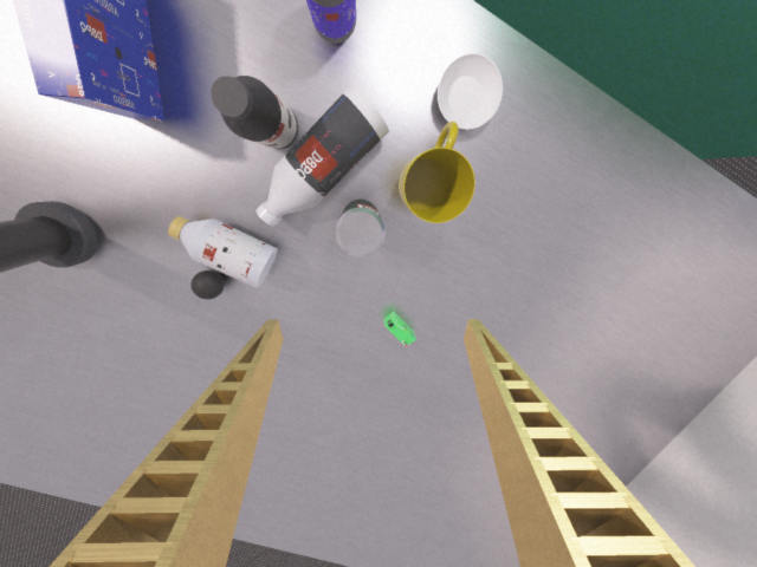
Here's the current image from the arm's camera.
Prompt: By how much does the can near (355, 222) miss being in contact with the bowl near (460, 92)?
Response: 0.141 meters

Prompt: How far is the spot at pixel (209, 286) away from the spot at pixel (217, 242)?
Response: 0.075 meters

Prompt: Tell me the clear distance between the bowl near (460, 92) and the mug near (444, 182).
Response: 0.013 meters

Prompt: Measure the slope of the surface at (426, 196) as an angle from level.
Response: 0 degrees

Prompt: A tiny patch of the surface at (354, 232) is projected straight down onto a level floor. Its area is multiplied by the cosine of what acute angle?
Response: 0 degrees

